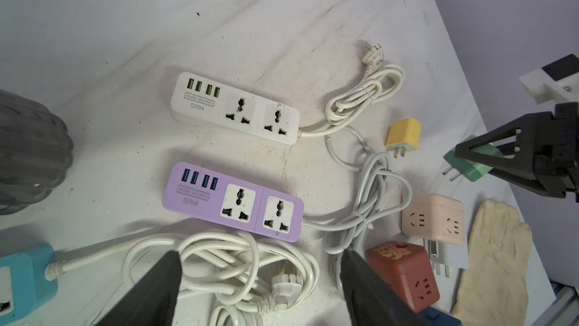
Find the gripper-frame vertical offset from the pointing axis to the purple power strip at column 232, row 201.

down by 0.078 metres

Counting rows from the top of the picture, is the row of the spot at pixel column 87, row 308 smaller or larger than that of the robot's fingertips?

larger

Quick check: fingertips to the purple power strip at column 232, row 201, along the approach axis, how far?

around 0.123 metres

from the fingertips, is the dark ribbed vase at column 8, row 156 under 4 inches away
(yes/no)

no

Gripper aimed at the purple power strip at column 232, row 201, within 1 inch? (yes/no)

no

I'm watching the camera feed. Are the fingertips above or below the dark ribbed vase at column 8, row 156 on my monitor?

below

